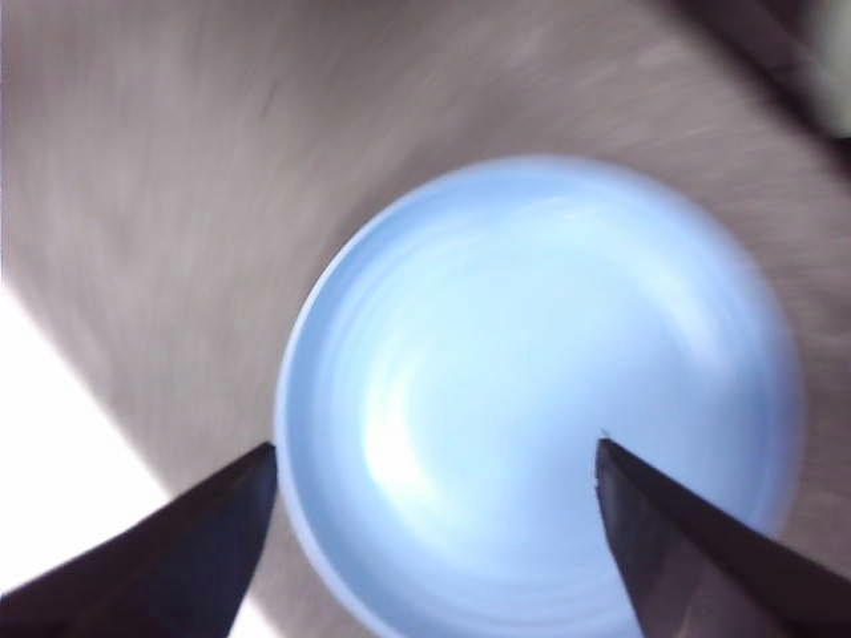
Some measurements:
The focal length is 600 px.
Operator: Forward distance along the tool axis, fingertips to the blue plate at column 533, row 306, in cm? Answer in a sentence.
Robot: The forward offset of the blue plate at column 533, row 306 from the gripper's fingertips along the gripper's pointing direction is 13.7 cm.
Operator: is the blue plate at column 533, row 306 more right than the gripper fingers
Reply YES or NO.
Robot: YES
